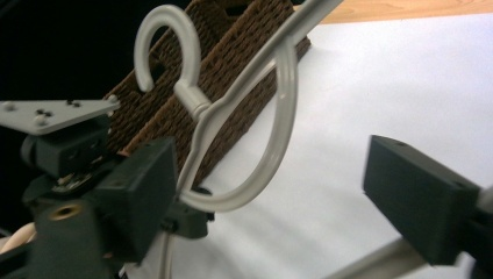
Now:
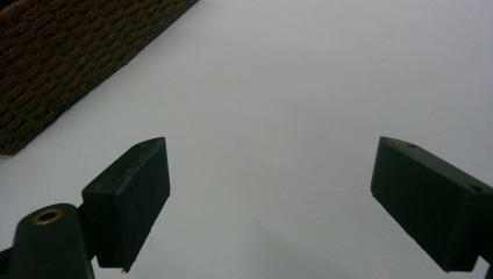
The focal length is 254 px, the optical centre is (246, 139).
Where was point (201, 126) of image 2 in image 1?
[347, 219]
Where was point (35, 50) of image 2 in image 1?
[177, 140]
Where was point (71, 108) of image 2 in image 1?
[203, 182]
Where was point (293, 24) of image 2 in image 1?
[443, 74]
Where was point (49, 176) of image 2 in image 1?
[196, 259]
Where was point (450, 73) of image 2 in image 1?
out of view
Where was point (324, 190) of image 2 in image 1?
out of view
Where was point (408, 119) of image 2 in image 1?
out of view
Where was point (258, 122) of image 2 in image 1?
hidden
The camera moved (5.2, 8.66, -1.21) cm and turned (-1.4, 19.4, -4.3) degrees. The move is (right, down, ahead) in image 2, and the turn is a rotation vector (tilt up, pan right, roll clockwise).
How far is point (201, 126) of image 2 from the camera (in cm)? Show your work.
Match in image 1: (347, 219)
Lens distortion: small
Corrected for the turn = (347, 219) rotated by (1.4, -19.4, 4.3) degrees = (250, 211)
Disparity in y = 211 - 126 = 85 px
Pixels from centre = 211 - 139 = 72 px
Depth = (focal length · move down - pixels from centre · move ahead) / disparity = (254 · 8.66 - 72 · (-1.21)) / 85 = (2199.64 - (-87.12)) / 85 = 2286.76 / 85 = 26.9 cm
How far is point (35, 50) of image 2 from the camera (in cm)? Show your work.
Match in image 1: (177, 140)
Lens distortion: small
Corrected for the turn = (177, 140) rotated by (1.4, -19.4, 4.3) degrees = (71, 124)
Disparity in y = 124 - 50 = 74 px
Pixels from centre = 124 - 139 = -15 px
Depth = (focal length · move down - pixels from centre · move ahead) / disparity = (254 · 8.66 - (-15) · (-1.21)) / 74 = (2199.64 - 18.15) / 74 = 2181.49 / 74 = 29.5 cm
